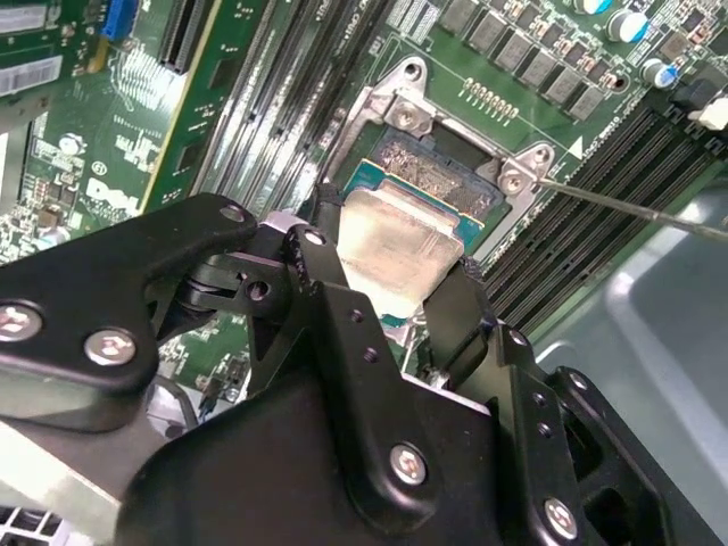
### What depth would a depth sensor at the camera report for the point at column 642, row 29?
13.2 cm.

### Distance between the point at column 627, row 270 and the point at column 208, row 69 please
17.6 cm.

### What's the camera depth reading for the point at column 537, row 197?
17.2 cm.

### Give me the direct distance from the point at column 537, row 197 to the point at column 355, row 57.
8.5 cm.

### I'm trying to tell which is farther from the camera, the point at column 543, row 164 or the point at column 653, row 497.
The point at column 543, row 164.

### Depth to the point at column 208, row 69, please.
12.4 cm.

